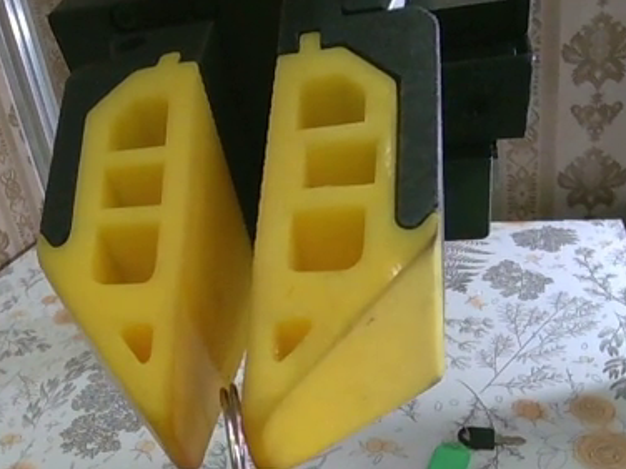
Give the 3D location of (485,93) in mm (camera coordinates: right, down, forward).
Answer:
(34, -28, 137)

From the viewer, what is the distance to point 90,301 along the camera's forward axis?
0.09 meters

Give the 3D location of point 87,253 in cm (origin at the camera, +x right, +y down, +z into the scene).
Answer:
(-3.5, 0.3, 9.7)

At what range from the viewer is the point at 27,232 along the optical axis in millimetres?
853

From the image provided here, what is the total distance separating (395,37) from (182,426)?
0.223 feet

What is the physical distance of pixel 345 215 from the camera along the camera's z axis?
0.306 ft

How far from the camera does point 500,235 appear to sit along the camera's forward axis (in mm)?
696

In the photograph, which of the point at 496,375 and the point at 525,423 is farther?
the point at 496,375

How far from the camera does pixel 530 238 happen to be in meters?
0.68

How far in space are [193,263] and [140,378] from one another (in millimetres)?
21

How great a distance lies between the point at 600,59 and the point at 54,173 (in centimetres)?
68.2

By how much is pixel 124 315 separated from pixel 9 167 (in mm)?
830

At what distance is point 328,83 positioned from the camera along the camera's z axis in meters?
0.10

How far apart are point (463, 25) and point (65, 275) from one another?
0.299 ft

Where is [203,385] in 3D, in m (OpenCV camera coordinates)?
(-0.017, 0.023, 0.098)

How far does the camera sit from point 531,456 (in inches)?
16.08

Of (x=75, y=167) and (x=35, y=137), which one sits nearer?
(x=75, y=167)

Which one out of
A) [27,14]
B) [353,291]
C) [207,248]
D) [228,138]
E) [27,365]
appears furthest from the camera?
[27,14]

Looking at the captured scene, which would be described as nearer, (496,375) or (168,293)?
(168,293)

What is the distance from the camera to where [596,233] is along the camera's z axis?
67.1cm

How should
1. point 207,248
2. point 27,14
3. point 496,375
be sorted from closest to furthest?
point 207,248, point 496,375, point 27,14

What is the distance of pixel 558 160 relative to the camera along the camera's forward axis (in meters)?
0.73

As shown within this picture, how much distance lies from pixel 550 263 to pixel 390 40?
56.2cm
